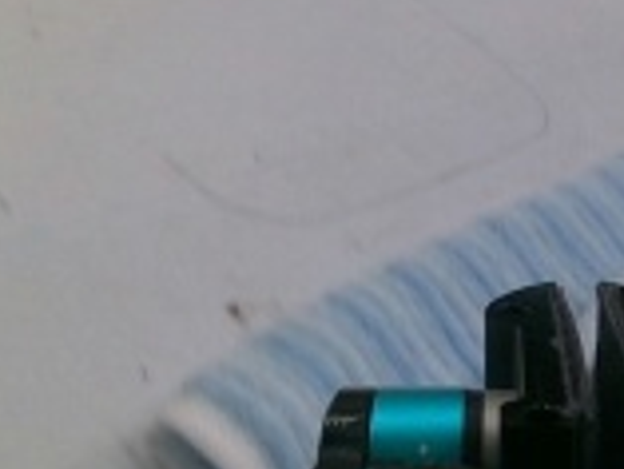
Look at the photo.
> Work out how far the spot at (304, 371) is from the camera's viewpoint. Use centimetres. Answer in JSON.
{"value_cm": 18.3}
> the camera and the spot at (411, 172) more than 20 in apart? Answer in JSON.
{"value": false}
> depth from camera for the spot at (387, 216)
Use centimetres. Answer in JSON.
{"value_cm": 24.2}
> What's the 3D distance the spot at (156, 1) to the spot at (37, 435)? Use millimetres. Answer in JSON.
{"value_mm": 168}
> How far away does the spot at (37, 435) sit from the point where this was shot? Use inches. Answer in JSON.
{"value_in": 6.7}
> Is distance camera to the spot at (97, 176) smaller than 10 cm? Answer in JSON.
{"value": false}
